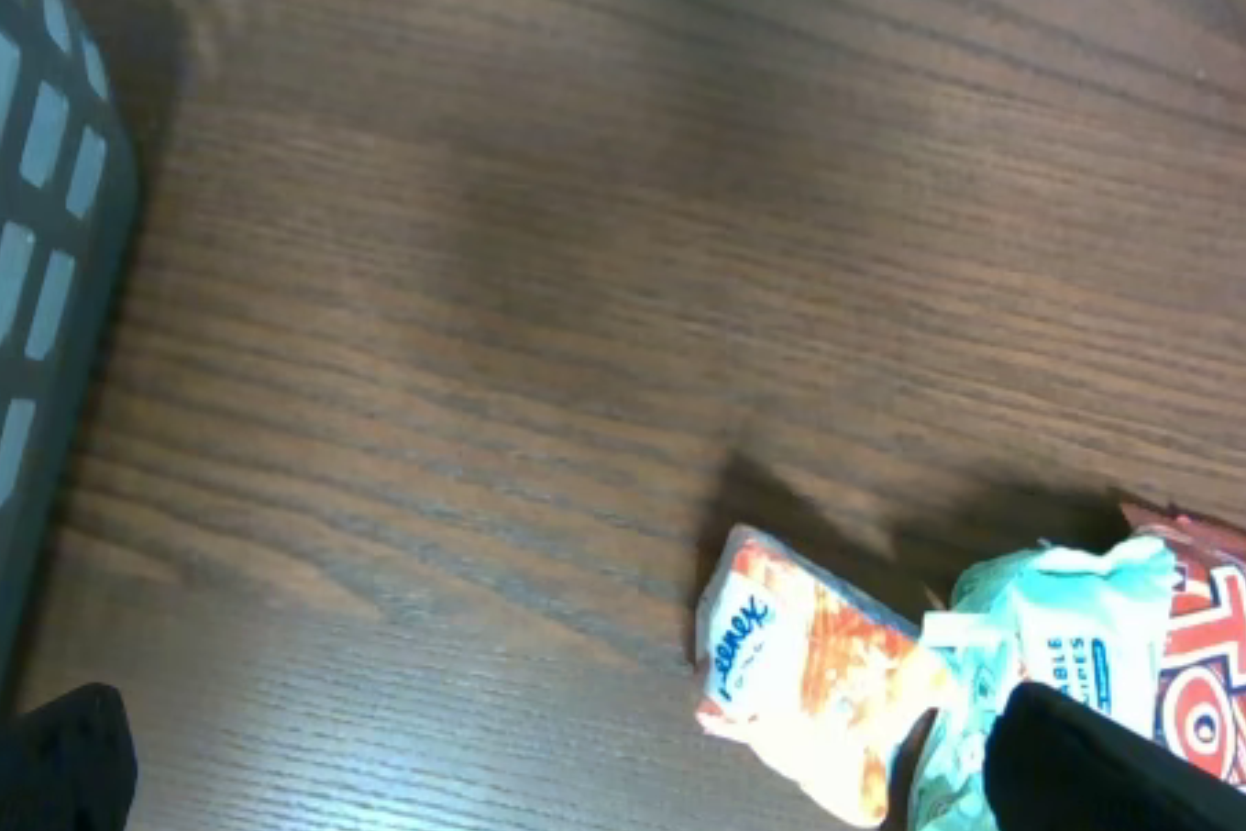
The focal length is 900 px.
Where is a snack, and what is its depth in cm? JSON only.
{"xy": [821, 678], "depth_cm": 21.5}
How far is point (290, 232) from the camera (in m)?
0.266
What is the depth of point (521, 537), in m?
0.259
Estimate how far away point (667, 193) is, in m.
0.270
